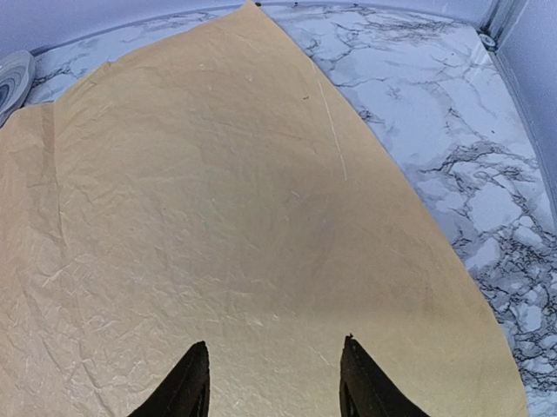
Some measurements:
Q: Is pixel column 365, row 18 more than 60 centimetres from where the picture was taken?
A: no
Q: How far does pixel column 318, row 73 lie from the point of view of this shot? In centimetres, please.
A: 25.5 centimetres
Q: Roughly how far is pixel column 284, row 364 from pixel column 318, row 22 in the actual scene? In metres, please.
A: 0.329 metres
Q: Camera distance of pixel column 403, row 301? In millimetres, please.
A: 181 millimetres
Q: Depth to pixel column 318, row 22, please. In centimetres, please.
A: 28.8 centimetres
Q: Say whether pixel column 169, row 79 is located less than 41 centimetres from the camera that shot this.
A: yes
